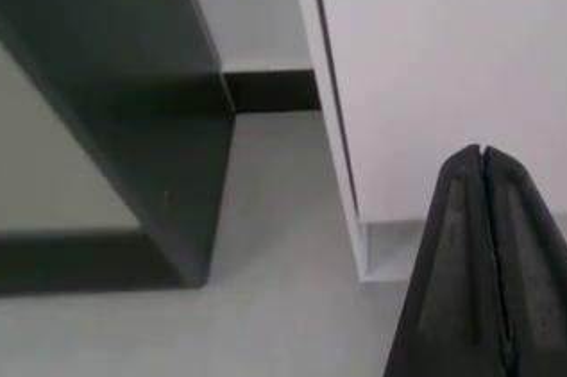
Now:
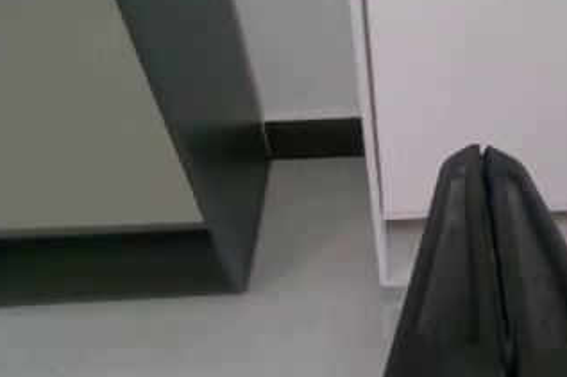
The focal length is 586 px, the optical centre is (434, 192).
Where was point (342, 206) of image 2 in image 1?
[319, 175]
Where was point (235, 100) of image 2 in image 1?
[184, 51]
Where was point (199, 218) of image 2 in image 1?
[137, 220]
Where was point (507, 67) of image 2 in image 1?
[519, 59]
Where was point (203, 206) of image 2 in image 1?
[139, 208]
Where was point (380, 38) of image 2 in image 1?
[347, 24]
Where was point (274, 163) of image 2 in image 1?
[239, 118]
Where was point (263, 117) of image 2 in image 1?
[222, 67]
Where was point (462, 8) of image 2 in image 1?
out of view
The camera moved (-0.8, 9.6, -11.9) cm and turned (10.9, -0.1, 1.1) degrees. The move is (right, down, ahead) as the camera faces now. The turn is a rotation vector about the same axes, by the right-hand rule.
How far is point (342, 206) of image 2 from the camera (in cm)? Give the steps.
Same point in image 1: (319, 175)
Lens distortion: small
Corrected for the turn = (319, 175) rotated by (-10.9, 0.1, -1.1) degrees = (319, 290)
Shift in y = 290 - 206 = 84 px
Pixels from centre = 290 - 192 = 98 px
Depth = (focal length * move down - pixels from centre * move ahead) / shift = (586 * 9.6 - 98 * (-11.9)) / 84 = (5625.6 - (-1166.2)) / 84 = 6791.8 / 84 = 80.9 cm
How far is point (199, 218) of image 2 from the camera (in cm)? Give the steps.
Same point in image 1: (137, 220)
Lens distortion: small
Corrected for the turn = (137, 220) rotated by (-10.9, 0.1, -1.1) degrees = (131, 340)
Shift in y = 340 - 218 = 122 px
Pixels from centre = 340 - 192 = 148 px
Depth = (focal length * move down - pixels from centre * move ahead) / shift = (586 * 9.6 - 148 * (-11.9)) / 122 = (5625.6 - (-1761.2)) / 122 = 7386.8 / 122 = 60.5 cm
